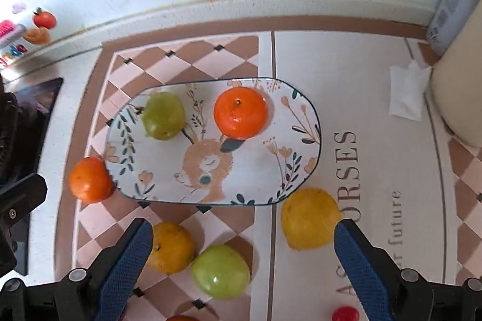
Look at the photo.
**Taking the camera as the origin, where is the lemon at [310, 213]? Express it as x, y, z in inches along x forward, y left, z up.**
(8.9, -2.4, -2.2)

